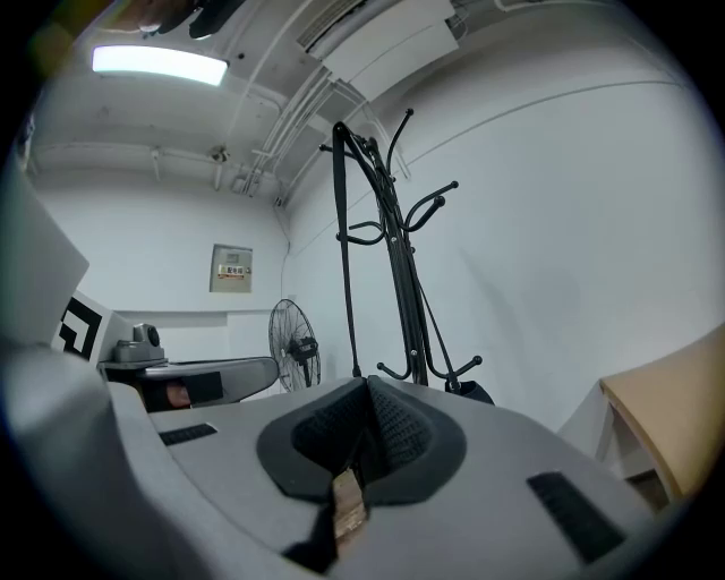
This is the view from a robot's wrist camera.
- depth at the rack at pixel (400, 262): 0.4m
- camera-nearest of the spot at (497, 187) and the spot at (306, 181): The spot at (497, 187)
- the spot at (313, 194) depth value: 1.9m
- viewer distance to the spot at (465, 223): 0.8m
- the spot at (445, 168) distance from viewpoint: 0.8m
